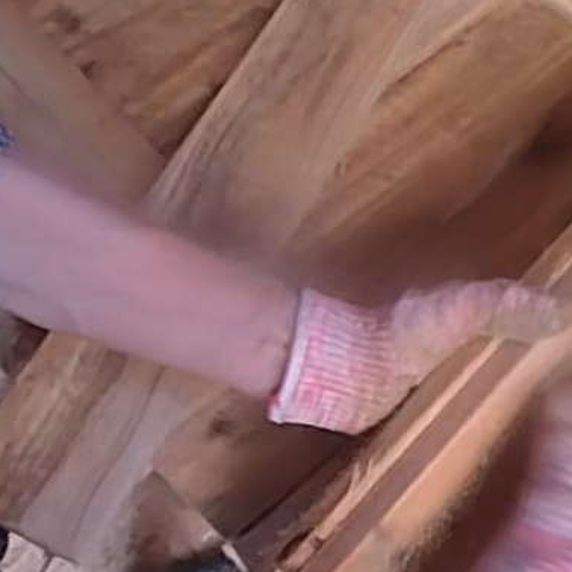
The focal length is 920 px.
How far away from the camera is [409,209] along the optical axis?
589mm

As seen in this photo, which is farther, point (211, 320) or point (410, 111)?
point (410, 111)

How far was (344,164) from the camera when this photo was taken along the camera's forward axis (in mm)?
582

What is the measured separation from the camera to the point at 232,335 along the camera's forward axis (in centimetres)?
44.7

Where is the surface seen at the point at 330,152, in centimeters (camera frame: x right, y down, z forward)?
(2.8, -8.2, 56.4)

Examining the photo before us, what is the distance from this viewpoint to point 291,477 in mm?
531

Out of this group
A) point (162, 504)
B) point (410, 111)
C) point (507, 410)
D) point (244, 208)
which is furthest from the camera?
point (162, 504)

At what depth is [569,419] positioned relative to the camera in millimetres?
396

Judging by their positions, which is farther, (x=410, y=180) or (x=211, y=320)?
(x=410, y=180)

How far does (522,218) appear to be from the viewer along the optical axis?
0.58 meters

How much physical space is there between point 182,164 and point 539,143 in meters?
0.23

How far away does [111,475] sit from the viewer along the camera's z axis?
496mm

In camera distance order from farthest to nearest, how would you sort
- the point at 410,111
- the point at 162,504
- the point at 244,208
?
the point at 162,504, the point at 410,111, the point at 244,208

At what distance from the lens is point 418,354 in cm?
44.1

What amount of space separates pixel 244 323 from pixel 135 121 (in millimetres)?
222

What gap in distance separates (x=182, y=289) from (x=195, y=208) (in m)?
0.12

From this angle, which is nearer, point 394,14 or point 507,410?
point 507,410

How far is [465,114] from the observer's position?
1.971 ft

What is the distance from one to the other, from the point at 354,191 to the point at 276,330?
0.17 m

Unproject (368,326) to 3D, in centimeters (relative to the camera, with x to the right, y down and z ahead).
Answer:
(4.1, 2.0, 45.5)

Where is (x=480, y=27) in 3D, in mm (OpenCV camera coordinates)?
(134, -179, 627)

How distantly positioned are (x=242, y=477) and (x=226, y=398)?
46 millimetres

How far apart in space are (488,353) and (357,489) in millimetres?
89
